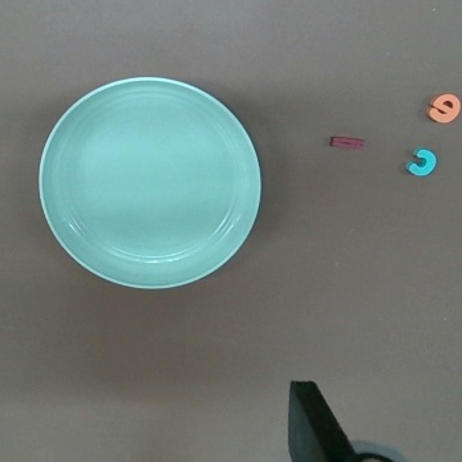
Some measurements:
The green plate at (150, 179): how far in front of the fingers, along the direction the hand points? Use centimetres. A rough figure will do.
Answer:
32
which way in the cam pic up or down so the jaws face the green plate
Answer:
up
